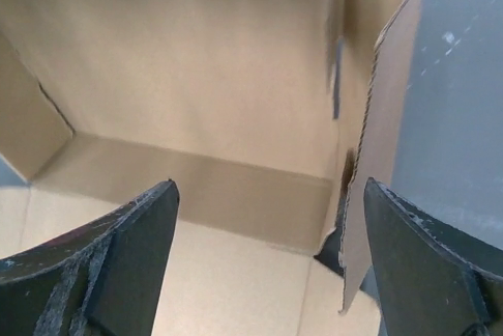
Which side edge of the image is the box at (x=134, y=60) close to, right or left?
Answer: Left
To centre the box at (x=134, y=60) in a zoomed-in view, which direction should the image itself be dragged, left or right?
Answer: Right
